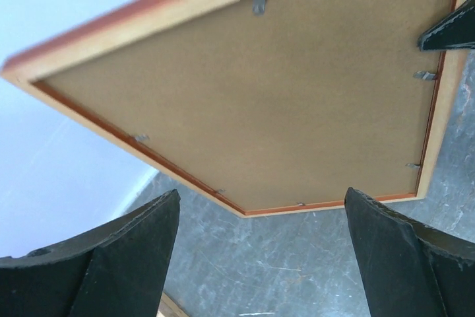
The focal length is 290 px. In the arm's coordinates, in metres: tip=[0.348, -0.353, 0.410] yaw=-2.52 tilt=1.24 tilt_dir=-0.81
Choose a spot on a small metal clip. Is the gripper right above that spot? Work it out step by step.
Small metal clip: pixel (422, 75)
Going straight down, the gripper lands at: (348, 240)
Offset right in the image: about 0.101 m
Offset up in the image: about 0.105 m
Image right, in the arm's axes = (cos(yaw), sin(yaw)) = (cos(-2.52), sin(-2.52)) = (-0.813, -0.582)
Image up, in the arm's axes = (-sin(yaw), cos(yaw)) = (0.582, -0.813)
Move = offset right * image right + offset up * image up = 0.101 * (-0.813, -0.582) + 0.105 * (0.582, -0.813) = (-0.021, -0.144) m
New position = tip + move = (0.348, -0.353) + (-0.021, -0.144) = (0.327, -0.497) m
Distance to move = sqrt((-0.021)^2 + (-0.144)^2) = 0.146 m
Lined up (within 0.02 m)? 0.146 >= 0.02, so no
